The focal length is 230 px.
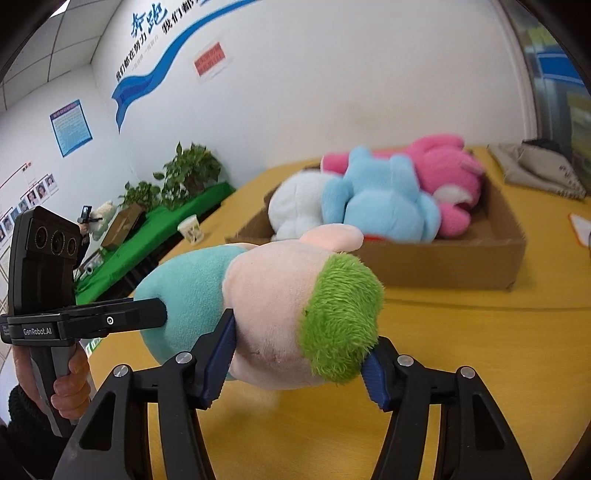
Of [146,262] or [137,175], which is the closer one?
[146,262]

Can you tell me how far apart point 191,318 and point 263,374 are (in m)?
0.059

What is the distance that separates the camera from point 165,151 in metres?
1.447

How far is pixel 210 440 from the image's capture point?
0.624ft

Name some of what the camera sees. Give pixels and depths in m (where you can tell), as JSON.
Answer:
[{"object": "grey cloth bag", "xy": [539, 169]}, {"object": "paper cup", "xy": [191, 228], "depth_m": 0.632}]

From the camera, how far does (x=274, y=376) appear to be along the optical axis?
4.40 inches

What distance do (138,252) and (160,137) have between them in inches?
40.79

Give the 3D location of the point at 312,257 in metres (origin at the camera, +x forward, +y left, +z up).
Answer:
(0.112, -0.010, -0.001)

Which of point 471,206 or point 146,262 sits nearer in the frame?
point 471,206

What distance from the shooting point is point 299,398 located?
0.700ft

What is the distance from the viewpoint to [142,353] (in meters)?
0.356

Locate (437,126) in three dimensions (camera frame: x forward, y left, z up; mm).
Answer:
(641, -559, 498)

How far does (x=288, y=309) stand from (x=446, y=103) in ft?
3.098

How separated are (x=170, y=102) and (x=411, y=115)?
1431 millimetres

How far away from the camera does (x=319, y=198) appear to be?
13.35 inches

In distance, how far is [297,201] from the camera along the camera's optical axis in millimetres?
348

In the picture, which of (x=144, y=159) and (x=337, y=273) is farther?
(x=144, y=159)

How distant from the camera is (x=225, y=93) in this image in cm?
94.4
